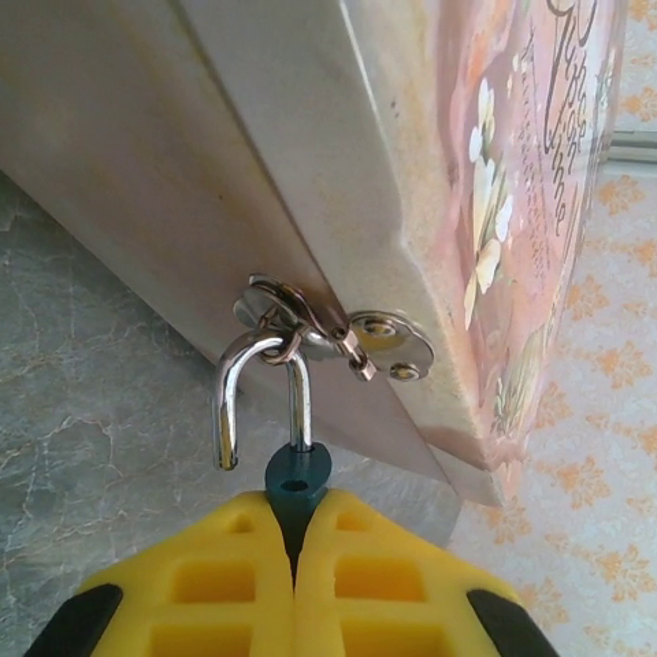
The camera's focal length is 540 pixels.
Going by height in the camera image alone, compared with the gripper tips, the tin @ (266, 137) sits higher.
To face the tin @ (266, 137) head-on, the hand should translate 0.1 inches to the left and 2.6 inches up.
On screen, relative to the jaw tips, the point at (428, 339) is higher.
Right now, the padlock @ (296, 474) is 0.4 inches from the gripper tips.
